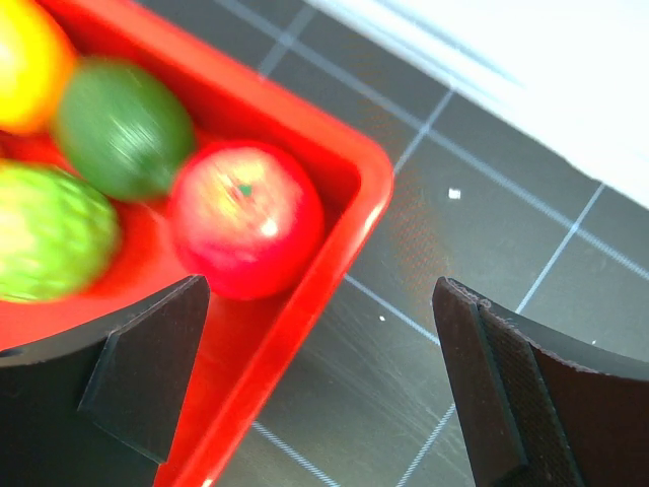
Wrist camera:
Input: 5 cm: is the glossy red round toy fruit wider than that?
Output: Yes.
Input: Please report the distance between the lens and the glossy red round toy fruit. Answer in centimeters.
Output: About 17.5 cm.
